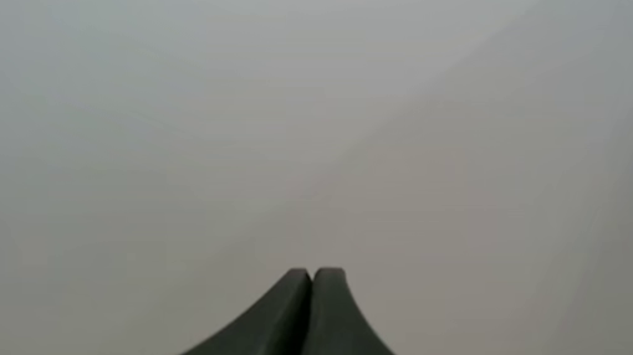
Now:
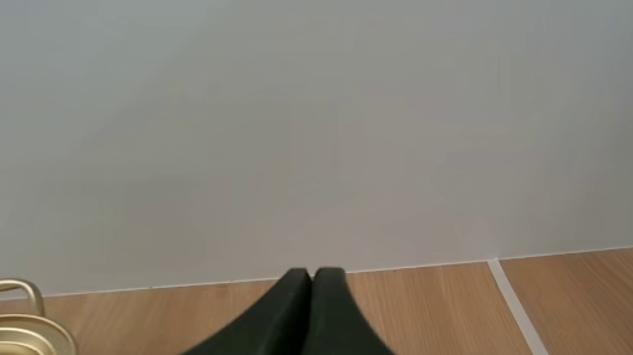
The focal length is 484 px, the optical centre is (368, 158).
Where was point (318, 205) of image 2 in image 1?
out of view
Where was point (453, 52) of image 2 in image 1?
[388, 312]
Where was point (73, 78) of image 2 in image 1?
[13, 343]
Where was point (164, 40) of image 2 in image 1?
[114, 307]
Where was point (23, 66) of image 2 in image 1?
out of view
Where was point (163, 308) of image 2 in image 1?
out of view
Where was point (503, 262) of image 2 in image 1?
out of view
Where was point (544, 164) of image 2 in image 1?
out of view
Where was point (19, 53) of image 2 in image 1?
out of view
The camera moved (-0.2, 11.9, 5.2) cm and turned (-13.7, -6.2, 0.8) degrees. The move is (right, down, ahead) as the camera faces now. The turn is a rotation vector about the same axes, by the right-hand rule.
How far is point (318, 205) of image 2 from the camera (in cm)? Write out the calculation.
In image 1: out of view, so can't triangulate
Depth ≈ 45.6 cm
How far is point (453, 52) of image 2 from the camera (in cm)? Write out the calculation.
In image 1: (388, 312)
Lens distortion: small
Without the rotation = (388, 312) rotated by (13.7, 6.2, -0.8) degrees = (440, 192)
Parallax in y = 192 - 52 = 140 px
Pixels from centre = 192 - 158 = 34 px
Depth = (focal length × move down - pixels from centre × move ahead) / parallax = (484 × 11.9 - 34 × 5.2) / 140 = (5759.6 - 176.8) / 140 = 5582.8 / 140 = 39.9 cm
